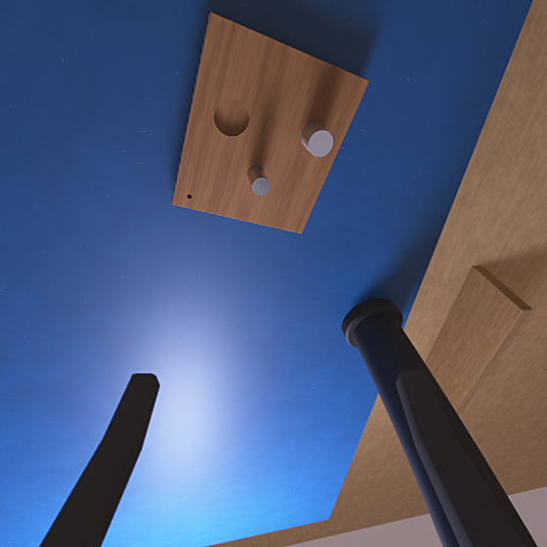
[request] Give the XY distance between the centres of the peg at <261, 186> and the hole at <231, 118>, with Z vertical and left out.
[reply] 5 centimetres.
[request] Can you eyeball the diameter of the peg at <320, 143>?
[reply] 2 centimetres.
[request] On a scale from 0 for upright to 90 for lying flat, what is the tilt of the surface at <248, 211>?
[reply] 90 degrees.
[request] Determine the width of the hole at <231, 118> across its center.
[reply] 3 centimetres.
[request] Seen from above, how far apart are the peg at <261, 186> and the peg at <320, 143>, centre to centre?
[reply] 6 centimetres.
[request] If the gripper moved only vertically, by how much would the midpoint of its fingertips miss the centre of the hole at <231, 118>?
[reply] 3 centimetres.
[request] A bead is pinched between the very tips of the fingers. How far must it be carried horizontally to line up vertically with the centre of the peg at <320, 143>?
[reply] 8 centimetres.
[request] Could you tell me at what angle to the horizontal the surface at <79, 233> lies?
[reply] 0 degrees.
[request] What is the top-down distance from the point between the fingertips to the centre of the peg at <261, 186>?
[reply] 3 centimetres.
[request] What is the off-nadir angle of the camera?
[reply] 39 degrees.
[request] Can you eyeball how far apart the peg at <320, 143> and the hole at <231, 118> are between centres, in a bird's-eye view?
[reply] 8 centimetres.
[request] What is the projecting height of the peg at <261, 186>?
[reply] 3 centimetres.
